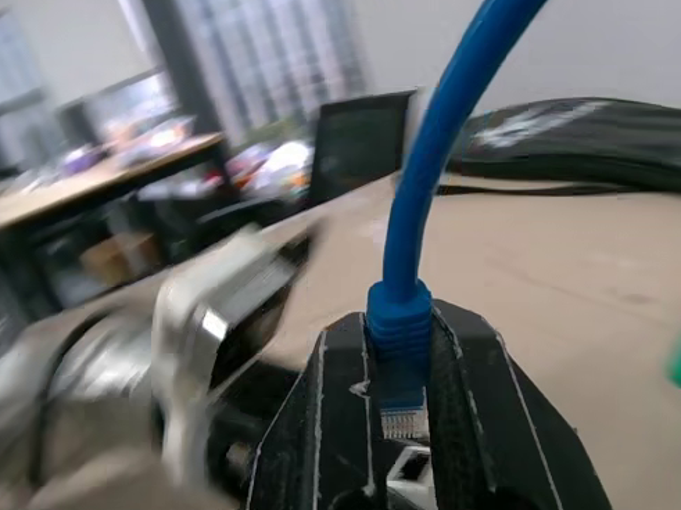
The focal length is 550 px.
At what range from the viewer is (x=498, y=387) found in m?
0.069

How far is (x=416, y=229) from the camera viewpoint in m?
0.082

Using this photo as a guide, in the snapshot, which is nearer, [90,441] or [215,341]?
[215,341]

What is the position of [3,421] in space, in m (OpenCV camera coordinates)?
(-0.147, 0.073, 0.235)

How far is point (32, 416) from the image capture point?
23.7 centimetres

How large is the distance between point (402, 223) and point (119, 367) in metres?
0.188

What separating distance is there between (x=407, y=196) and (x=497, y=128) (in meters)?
0.630

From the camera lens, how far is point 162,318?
0.561 ft

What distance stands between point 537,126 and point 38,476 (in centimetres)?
56.8

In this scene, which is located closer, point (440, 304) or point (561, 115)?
point (440, 304)

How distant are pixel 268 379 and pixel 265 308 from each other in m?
0.047

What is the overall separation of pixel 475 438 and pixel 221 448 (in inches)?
6.03

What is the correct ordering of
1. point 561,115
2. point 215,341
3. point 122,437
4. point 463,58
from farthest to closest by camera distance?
1. point 561,115
2. point 122,437
3. point 215,341
4. point 463,58

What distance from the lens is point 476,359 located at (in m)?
0.074

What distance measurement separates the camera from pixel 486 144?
24.58 inches

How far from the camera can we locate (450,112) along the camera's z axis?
0.239 feet

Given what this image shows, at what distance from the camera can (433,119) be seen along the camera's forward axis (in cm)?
7.4

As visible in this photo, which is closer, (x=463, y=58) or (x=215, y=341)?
(x=463, y=58)

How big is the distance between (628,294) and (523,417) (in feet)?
0.946

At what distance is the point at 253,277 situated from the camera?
182 mm

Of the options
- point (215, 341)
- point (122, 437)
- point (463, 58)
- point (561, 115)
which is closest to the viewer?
point (463, 58)

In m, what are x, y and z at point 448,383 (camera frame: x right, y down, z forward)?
(0.015, 0.018, 0.074)

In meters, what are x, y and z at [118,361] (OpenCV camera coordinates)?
(-0.095, 0.045, 0.232)
